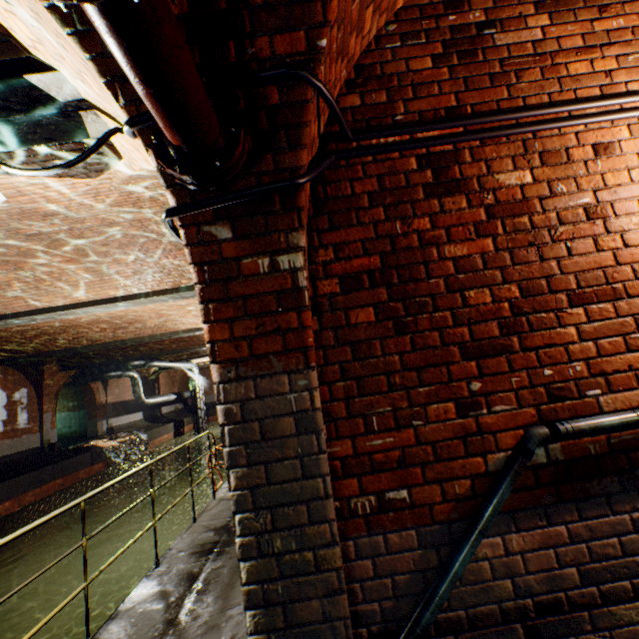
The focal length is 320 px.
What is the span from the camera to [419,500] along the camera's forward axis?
155cm

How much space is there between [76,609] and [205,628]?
574 inches

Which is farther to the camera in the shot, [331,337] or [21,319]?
[21,319]

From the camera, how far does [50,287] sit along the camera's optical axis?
6.27 metres

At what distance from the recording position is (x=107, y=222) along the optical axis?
4672mm

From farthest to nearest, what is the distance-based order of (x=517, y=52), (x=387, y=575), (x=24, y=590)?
(x=24, y=590) → (x=517, y=52) → (x=387, y=575)

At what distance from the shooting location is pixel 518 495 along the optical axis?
155 centimetres

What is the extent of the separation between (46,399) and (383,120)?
837 inches

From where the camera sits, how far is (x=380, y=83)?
6.28 feet

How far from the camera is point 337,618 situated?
1306 millimetres

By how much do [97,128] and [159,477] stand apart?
25186 mm

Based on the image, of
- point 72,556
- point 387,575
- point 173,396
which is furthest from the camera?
point 173,396

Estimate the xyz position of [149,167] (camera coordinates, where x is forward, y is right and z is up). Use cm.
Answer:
(291, -155, 139)

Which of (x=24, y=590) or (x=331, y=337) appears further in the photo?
(x=24, y=590)

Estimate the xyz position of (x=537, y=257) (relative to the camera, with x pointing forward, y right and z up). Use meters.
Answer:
(1.74, 1.19, 0.34)

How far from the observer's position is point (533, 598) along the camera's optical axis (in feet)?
4.85

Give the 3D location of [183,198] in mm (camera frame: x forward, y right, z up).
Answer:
(1484, -633, 564)

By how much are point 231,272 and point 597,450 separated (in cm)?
199

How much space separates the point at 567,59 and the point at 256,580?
128 inches

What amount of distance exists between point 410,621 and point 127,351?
697 inches

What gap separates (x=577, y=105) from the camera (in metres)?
1.83

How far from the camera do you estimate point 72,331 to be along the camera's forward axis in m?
10.6
